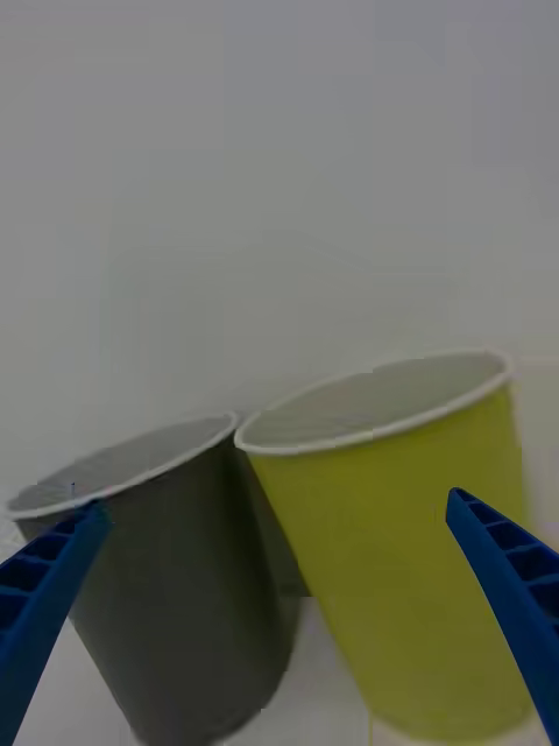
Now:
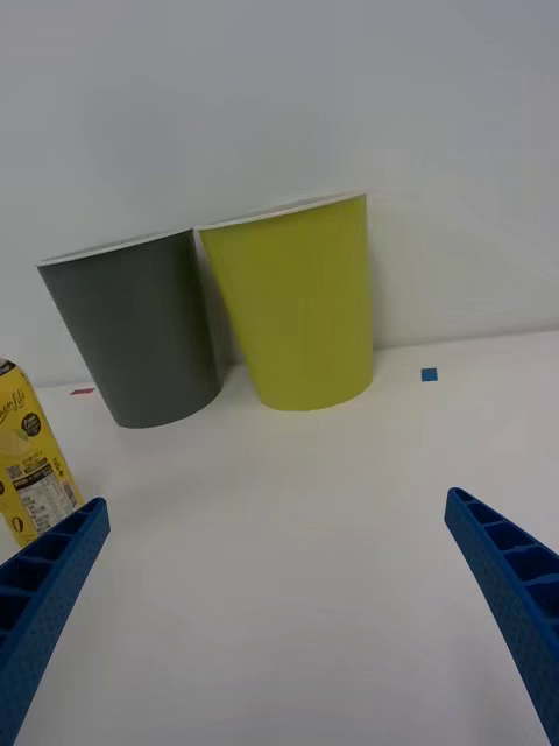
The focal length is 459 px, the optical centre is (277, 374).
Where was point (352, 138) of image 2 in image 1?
[460, 281]
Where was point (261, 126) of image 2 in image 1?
[325, 280]
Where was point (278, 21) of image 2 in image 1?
[338, 149]
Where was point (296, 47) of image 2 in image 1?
[365, 176]
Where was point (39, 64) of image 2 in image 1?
[44, 244]
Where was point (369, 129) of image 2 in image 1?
[486, 267]
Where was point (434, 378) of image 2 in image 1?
out of view
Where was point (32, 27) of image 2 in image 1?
[37, 207]
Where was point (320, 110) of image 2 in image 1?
[409, 250]
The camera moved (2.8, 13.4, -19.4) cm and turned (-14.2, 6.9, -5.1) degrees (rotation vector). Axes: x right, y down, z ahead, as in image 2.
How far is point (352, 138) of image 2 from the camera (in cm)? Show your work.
Match in image 1: (460, 281)
Lens distortion: small
Without the rotation = (460, 281) rotated by (14.2, -6.9, 5.1) degrees = (423, 176)
Shift in x = 423 - 352 = 71 px
Pixels from centre = 423 - 277 = 146 px
Depth = (focal length · move right - pixels from centre · move ahead) / shift = (459 · 2.8 - 146 · (-19.4)) / 71 = (1285.2 - (-2832.4)) / 71 = 4117.6 / 71 = 58.0 cm
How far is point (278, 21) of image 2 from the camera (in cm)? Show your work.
Match in image 1: (338, 149)
Lens distortion: small
Without the rotation = (338, 149) rotated by (14.2, -6.9, 5.1) degrees = (316, -6)
Shift in x = 316 - 278 = 38 px
Pixels from centre = 316 - 277 = 39 px
Depth = (focal length · move right - pixels from centre · move ahead) / shift = (459 · 2.8 - 39 · (-19.4)) / 38 = (1285.2 - (-756.6)) / 38 = 2041.8 / 38 = 53.7 cm
